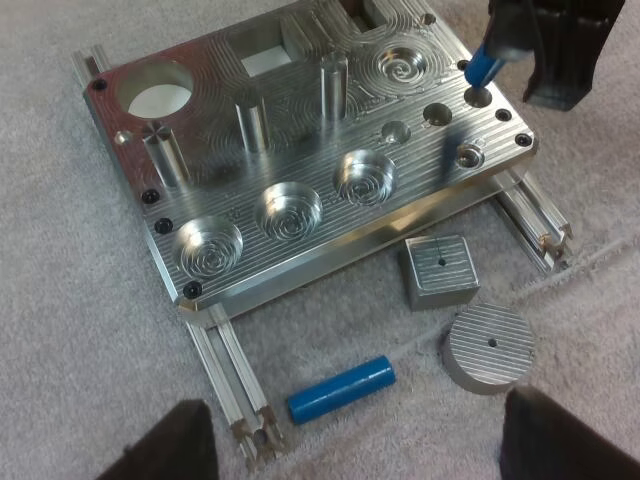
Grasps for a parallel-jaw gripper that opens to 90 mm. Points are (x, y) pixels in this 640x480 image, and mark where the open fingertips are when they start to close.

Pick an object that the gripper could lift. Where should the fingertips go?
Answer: [[310, 75], [357, 115]]

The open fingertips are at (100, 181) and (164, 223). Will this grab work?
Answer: No

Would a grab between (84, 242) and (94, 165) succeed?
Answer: No

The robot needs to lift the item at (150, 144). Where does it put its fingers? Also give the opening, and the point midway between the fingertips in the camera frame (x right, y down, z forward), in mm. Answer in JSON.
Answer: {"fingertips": [[139, 174], [200, 151]], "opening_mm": 38, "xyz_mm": [-96, -52, 361]}

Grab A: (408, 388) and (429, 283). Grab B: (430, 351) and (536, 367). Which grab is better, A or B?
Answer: B

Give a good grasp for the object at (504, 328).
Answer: [[430, 324], [539, 383]]

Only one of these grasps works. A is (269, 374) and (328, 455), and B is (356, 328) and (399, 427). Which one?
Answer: B

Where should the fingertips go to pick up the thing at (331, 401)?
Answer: [[328, 362], [355, 422]]

